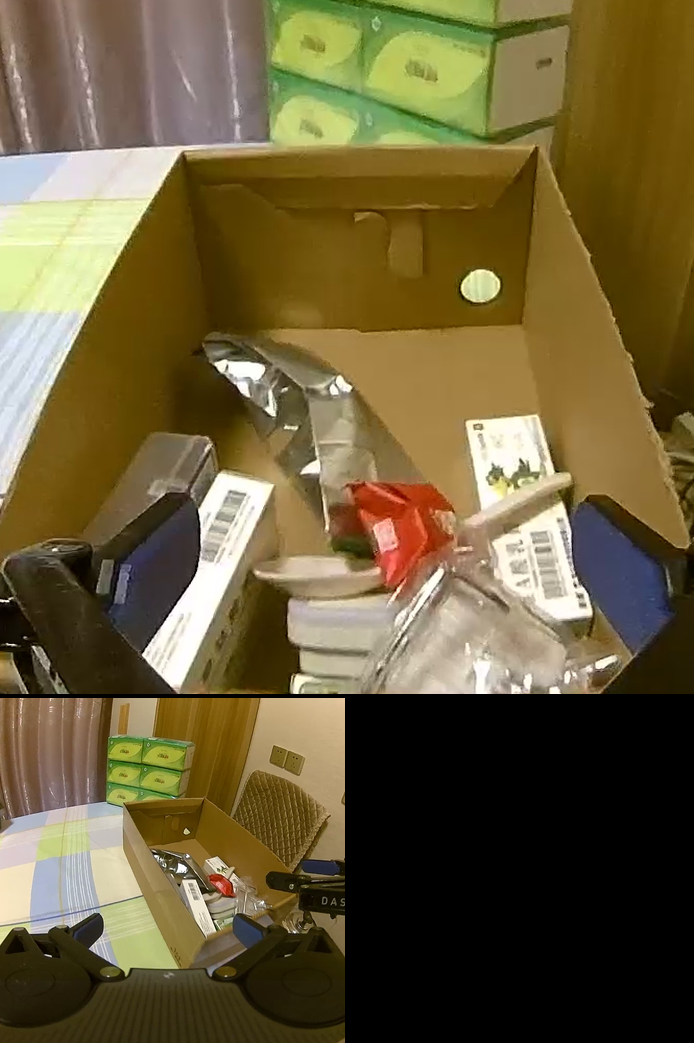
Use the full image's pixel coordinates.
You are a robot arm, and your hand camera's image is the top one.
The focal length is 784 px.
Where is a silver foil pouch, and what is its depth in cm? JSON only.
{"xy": [317, 404], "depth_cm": 36.0}
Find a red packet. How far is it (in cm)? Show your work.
Location: (405, 524)
Edge pixels: (369, 540), (451, 504)
Span in pixels = sqrt((451 - 369)^2 + (540 - 504)^2) = 90 px
Real span ≈ 3.7 cm
Depth = focal length * real span / span in pixels = 784 * 3.7 / 90 = 32.2 cm
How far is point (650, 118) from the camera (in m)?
0.759
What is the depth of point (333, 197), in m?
0.454
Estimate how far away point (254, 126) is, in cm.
163.2
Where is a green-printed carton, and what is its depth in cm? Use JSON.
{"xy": [510, 456], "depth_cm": 38.0}
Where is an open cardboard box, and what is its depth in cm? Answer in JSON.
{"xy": [97, 352], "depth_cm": 31.2}
